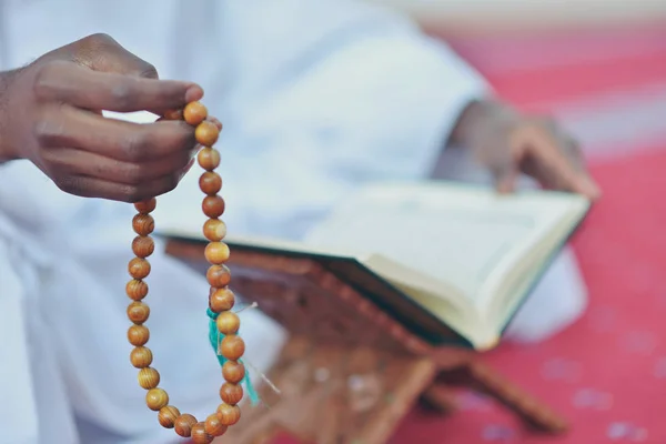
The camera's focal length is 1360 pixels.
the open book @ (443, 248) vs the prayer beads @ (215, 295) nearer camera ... The prayer beads
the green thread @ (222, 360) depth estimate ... 80.7 centimeters
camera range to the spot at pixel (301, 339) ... 111.5 centimeters
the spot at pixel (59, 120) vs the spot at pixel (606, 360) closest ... The spot at pixel (59, 120)
